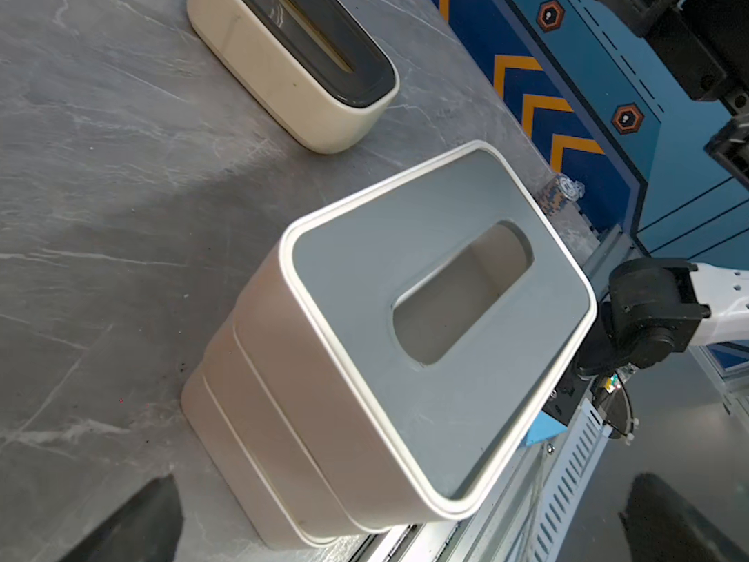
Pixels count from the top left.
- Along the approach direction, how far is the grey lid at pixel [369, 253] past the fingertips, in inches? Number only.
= 4.4
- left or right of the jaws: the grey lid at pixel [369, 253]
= left
